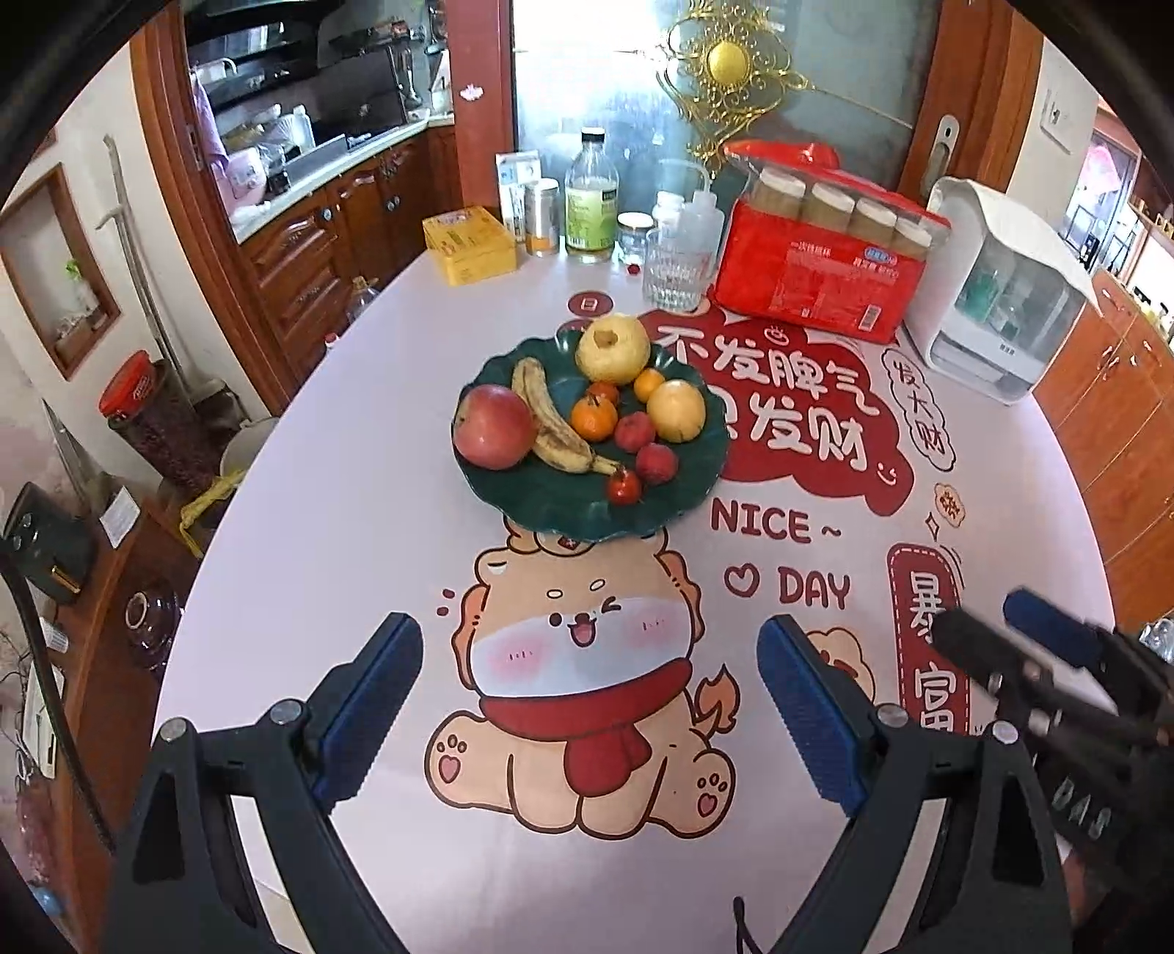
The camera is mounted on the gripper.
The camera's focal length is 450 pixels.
Question: depth from camera for the yellow round fruit at pixel (674, 409)
Reply in plain English.
Answer: Relative to the camera, the yellow round fruit at pixel (674, 409) sits at a depth of 36.7 cm.

Question: How far is the yellow round fruit at pixel (674, 409) located from the green plate at pixel (544, 498)? Reply in plain English.
Answer: Measured in 3D, the distance from the yellow round fruit at pixel (674, 409) to the green plate at pixel (544, 498) is 13.1 cm.

Question: Verify: width of the yellow round fruit at pixel (674, 409) > 2 cm?
Answer: yes

